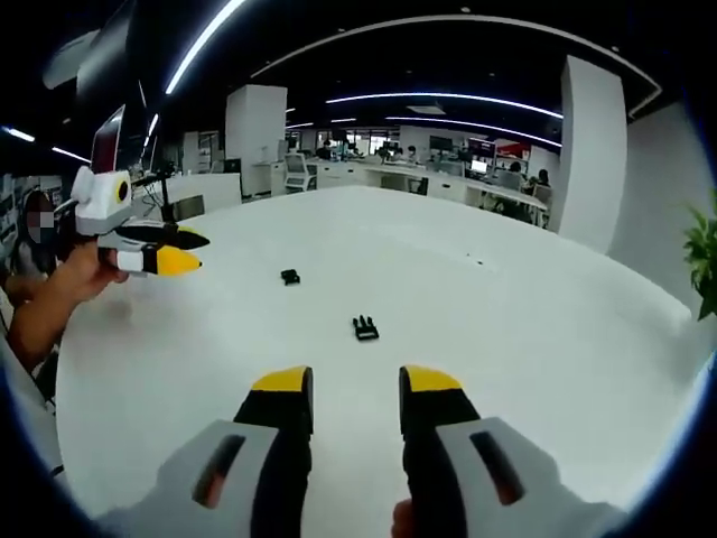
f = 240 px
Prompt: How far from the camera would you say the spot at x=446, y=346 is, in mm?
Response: 204

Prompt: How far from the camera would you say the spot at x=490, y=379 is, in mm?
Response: 165

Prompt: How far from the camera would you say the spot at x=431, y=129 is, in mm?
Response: 4843

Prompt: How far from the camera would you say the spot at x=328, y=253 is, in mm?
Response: 374

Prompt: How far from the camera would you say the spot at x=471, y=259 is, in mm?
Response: 384

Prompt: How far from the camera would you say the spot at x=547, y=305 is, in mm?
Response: 260

